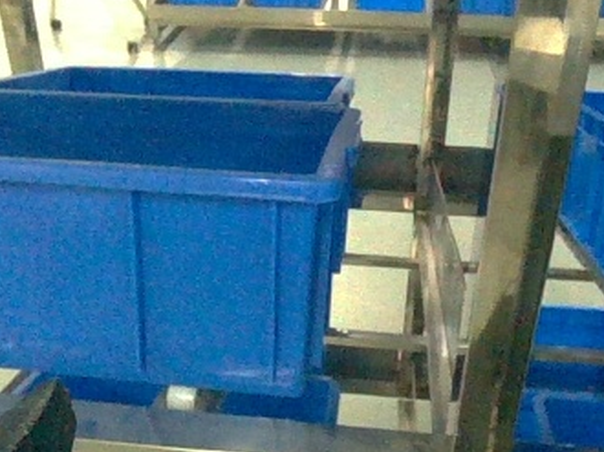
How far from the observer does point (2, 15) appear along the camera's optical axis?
114.4 centimetres

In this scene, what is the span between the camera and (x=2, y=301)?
21.76 inches

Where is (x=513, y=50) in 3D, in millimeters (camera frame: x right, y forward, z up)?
(102, 357, 85)

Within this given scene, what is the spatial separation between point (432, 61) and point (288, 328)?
0.70 m

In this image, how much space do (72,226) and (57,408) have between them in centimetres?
44.9

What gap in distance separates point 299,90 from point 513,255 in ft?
2.26

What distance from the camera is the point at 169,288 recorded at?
0.53 m

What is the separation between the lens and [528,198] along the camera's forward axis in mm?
395

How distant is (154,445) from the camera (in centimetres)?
52.3

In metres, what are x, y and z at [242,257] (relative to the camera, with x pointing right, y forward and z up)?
(-0.041, 0.514, -0.022)

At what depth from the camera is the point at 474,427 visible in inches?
18.21

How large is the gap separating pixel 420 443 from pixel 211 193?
0.23 meters

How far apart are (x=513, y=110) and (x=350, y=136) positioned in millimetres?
288

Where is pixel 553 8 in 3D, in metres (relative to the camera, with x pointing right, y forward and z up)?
(0.117, 0.344, 0.102)

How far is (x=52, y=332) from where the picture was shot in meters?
0.56

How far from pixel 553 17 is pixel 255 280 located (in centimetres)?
26.7

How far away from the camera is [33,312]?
55.3 centimetres

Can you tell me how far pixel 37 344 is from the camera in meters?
0.56
